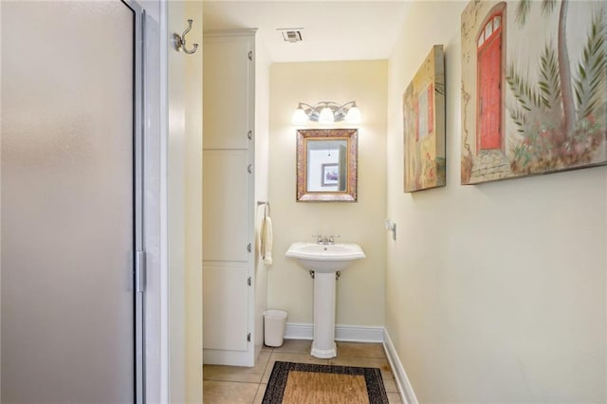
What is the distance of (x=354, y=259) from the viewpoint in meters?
2.46

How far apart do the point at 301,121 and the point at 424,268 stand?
1.74 m

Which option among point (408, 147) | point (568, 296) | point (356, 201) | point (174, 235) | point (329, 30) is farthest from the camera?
point (356, 201)

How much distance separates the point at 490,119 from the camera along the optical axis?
2.97 ft

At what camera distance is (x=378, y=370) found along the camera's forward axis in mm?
2381

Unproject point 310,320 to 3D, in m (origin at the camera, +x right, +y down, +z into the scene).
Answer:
(0.07, 1.11, 2.93)

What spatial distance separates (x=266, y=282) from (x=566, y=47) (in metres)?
2.64

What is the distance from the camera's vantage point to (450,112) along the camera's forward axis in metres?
1.33

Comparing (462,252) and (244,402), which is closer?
(462,252)

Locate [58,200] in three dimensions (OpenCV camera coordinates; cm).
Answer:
(-62, 0, 78)

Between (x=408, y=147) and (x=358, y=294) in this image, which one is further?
(x=358, y=294)

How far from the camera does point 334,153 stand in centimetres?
287

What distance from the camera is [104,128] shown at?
3.05ft

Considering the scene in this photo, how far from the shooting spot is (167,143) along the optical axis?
110 cm

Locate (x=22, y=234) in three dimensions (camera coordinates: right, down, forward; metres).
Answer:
(-0.63, 0.07, 0.69)

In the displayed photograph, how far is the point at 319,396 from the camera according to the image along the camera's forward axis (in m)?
2.03

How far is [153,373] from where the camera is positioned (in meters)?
1.10

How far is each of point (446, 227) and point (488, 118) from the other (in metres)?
0.59

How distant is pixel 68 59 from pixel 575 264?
4.17ft

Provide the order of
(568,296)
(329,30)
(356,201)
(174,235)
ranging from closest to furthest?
(568,296) → (174,235) → (329,30) → (356,201)

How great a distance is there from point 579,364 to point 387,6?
214 cm

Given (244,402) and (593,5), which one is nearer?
(593,5)

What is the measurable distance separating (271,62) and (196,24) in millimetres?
1551
